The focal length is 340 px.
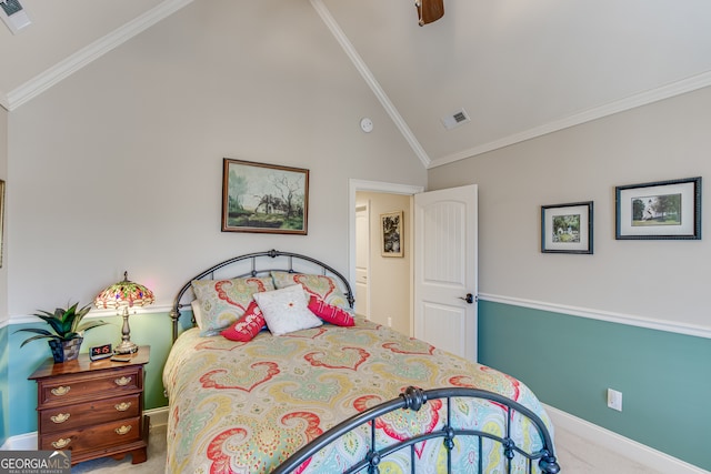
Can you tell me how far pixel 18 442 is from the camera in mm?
2283

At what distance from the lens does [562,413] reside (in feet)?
8.99

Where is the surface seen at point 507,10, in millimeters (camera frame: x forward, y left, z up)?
(2434, -1083, 1619)

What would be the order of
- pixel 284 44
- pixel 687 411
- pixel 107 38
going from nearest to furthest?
pixel 687 411, pixel 107 38, pixel 284 44

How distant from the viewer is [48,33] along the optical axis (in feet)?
6.83

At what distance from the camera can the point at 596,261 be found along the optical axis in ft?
8.35

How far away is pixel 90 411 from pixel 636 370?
3561mm

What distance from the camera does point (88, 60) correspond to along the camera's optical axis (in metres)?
2.49

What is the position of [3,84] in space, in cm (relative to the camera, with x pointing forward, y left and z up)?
(214, 221, 95)

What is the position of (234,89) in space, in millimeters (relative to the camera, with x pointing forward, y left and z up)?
(3039, 1075, 1318)

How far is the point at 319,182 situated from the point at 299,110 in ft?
2.38

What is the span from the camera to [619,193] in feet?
7.88

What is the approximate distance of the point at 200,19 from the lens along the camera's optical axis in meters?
2.89

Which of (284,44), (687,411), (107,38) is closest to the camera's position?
(687,411)

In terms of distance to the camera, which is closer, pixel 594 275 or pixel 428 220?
pixel 594 275

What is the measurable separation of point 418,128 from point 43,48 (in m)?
3.16

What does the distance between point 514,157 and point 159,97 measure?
3.10m

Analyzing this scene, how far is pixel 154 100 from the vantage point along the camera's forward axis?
2717 millimetres

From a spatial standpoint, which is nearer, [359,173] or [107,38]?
[107,38]

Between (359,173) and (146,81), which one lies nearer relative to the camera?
(146,81)

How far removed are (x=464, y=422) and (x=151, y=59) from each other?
3.28 metres

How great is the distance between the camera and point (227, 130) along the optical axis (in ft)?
9.83

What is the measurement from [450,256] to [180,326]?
2.60m
